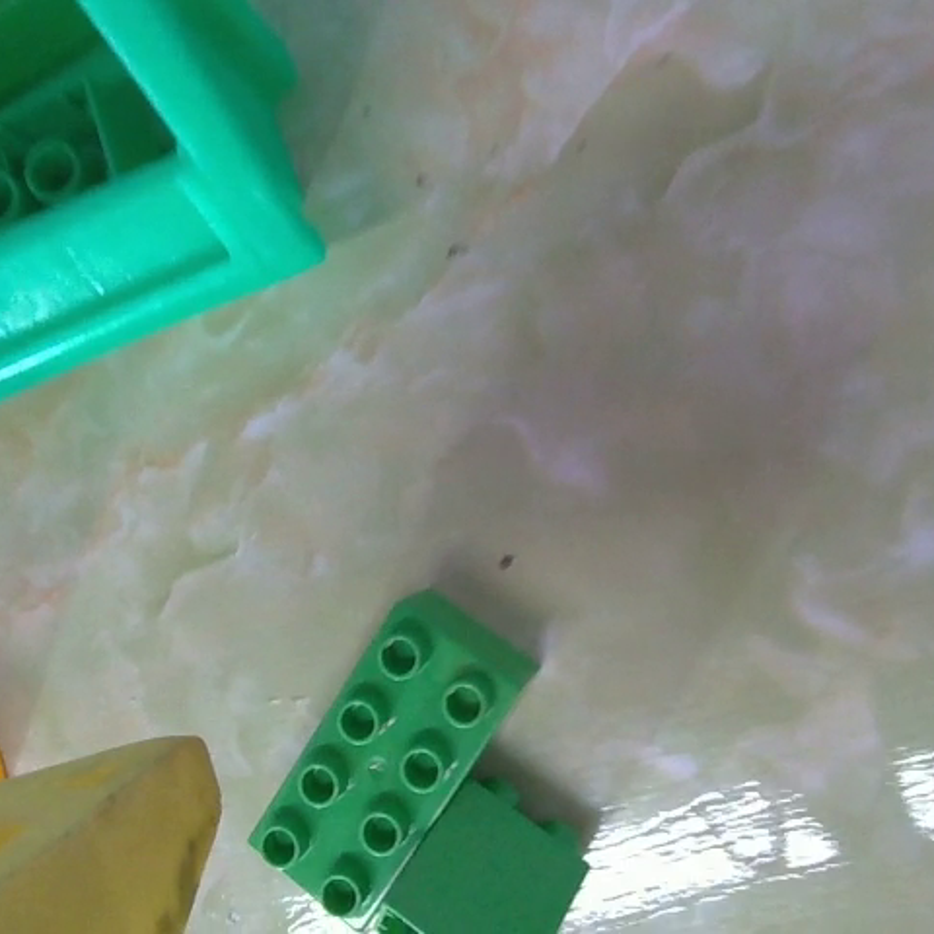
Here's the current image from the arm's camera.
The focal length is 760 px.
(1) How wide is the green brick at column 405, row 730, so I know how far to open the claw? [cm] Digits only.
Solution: 3.1
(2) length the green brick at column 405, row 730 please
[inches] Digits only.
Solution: 2.5
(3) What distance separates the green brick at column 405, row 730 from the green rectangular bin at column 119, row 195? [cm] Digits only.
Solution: 11.7
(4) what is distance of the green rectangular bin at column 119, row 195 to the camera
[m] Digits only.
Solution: 0.139
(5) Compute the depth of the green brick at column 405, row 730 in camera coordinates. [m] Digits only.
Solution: 0.154
